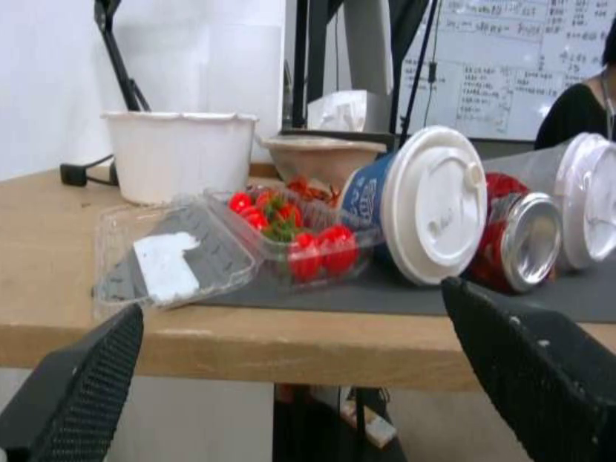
[INFO] the white bowl at [169, 154] z-depth: 445 millimeters
[INFO] the white bowl at [169, 154] long side: 178 millimeters
